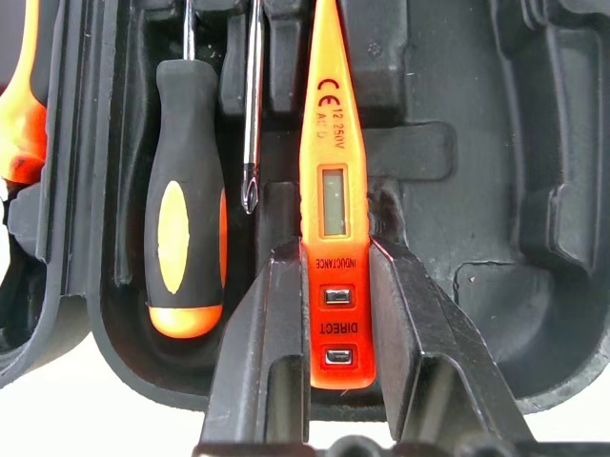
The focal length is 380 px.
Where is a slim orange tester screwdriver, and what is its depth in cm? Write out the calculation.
Location: (328, 143)
Edge pixels: (301, 196), (367, 193)
Size in the image = sqrt((367 - 301)**2 + (196 - 193)**2) = 66 px
Actual size ~ 1.7 cm
Distance = focal length * actual size / size in the image = 380 * 1.7 / 66 = 9.8 cm
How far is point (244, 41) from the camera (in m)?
0.114
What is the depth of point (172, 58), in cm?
12.1
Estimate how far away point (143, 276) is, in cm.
11.5
